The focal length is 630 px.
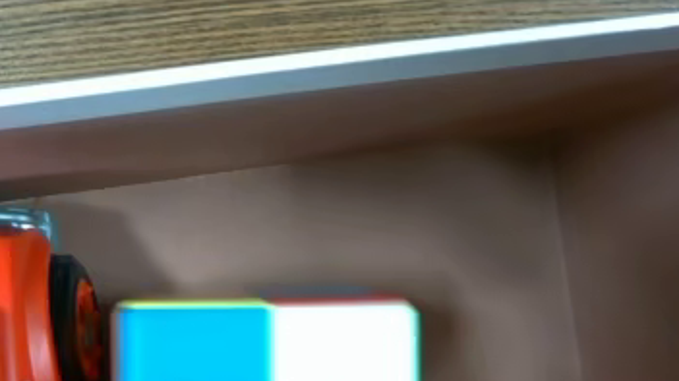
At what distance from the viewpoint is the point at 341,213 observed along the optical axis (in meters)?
0.162

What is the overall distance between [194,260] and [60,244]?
0.032 metres

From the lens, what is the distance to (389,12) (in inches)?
6.70

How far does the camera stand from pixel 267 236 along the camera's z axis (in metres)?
0.157

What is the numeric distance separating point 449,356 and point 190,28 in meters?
0.107

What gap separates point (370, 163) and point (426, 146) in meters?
0.015

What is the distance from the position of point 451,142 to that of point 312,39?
0.044 m

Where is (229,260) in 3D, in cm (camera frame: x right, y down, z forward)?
(-2.8, 1.7, 15.5)

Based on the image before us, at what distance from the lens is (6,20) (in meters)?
0.149

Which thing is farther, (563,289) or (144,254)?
(563,289)

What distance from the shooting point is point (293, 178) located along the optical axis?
0.525 feet

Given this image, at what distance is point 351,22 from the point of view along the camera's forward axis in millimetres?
168

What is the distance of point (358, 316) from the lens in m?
0.102

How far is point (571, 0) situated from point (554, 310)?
85 mm

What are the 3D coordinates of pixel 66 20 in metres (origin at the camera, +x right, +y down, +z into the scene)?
(-0.067, -0.042, 0.152)

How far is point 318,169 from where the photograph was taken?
161 mm

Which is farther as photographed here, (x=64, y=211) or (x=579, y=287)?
(x=579, y=287)

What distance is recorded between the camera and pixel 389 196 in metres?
0.165

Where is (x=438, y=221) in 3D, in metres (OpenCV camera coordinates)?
(0.025, 0.008, 0.167)

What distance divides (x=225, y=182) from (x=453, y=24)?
0.075 metres
